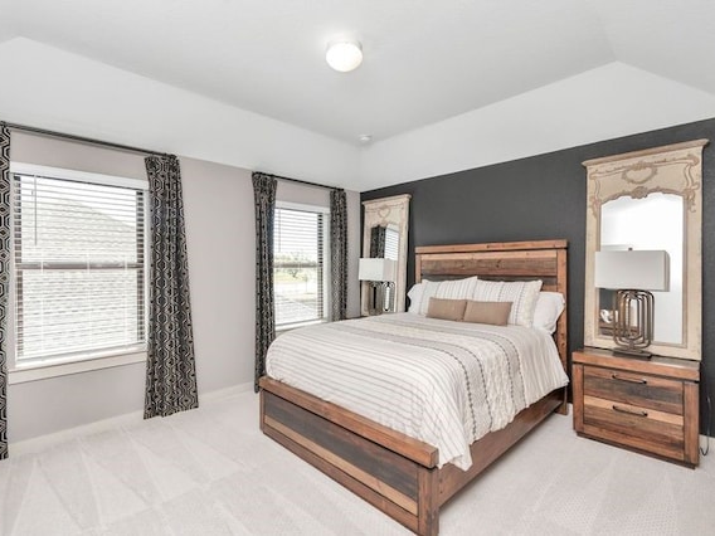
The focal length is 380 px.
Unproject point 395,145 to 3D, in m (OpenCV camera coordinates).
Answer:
(0.44, -1.42, 4.45)

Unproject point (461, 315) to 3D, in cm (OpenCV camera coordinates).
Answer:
(96, 44, 360)

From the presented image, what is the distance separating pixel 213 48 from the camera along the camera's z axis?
2.55 m

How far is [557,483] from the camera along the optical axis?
2359mm

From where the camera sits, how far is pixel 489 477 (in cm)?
241

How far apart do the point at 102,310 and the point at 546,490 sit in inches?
138

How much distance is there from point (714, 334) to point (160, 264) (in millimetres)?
4348

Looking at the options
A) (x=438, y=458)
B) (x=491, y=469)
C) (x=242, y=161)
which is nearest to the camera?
(x=438, y=458)

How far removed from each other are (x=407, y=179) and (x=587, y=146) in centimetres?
193

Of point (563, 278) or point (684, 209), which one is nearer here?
point (684, 209)

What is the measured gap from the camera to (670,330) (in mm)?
2956

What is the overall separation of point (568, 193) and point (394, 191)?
81.4 inches

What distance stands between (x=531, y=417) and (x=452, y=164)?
2632mm

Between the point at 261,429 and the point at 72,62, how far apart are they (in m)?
3.00

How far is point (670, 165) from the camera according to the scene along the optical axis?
9.74ft

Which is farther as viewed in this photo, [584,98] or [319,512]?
[584,98]

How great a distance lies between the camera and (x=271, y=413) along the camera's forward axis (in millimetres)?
2905

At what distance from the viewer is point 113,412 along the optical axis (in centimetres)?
312

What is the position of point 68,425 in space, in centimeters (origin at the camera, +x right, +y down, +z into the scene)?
(-225, 123, 289)

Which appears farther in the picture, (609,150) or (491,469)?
(609,150)

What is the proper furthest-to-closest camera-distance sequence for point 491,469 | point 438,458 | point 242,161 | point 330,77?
point 242,161
point 330,77
point 491,469
point 438,458

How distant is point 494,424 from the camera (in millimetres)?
2294

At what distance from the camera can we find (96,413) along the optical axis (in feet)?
9.94
